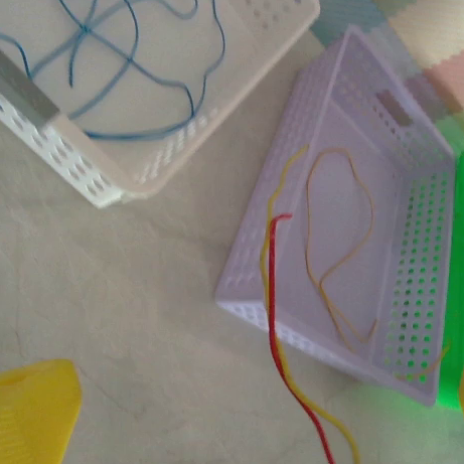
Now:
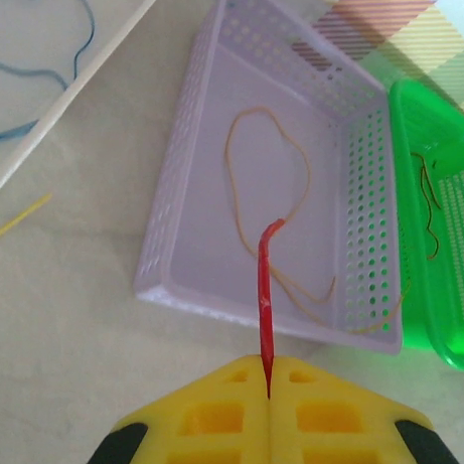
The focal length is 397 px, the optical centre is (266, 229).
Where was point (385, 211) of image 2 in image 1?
[438, 270]
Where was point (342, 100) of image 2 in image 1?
[412, 156]
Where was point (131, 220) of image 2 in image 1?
[222, 232]
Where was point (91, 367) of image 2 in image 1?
[169, 360]
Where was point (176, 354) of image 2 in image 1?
[238, 363]
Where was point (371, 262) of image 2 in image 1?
[417, 314]
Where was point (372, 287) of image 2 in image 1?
[414, 338]
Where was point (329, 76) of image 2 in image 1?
[407, 133]
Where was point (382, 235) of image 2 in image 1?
[432, 291]
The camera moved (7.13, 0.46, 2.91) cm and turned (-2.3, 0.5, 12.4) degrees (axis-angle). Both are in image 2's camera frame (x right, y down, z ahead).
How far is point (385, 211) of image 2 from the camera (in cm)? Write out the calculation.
Same point in image 1: (438, 270)
Lens distortion: small
Without the rotation = (438, 270) rotated by (2.3, -0.5, -12.4) degrees = (437, 217)
Parallax in x = 437 - 385 = 52 px
Pixels from centre = 437 - 266 = 171 px
Depth = (focal length * move right - pixels from centre * move ahead) / parallax = (397 * 7.13 - 171 * 2.91) / 52 = (2830.61 - 497.61) / 52 = 2333 / 52 = 44.9 cm
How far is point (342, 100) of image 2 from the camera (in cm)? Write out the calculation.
Same point in image 1: (412, 156)
Lens distortion: small
Without the rotation = (412, 156) rotated by (2.3, -0.5, -12.4) degrees = (389, 110)
Parallax in x = 389 - 342 = 47 px
Pixels from centre = 389 - 266 = 123 px
Depth = (focal length * move right - pixels from centre * move ahead) / parallax = (397 * 7.13 - 123 * 2.91) / 47 = (2830.61 - 357.93) / 47 = 2472.68 / 47 = 52.6 cm
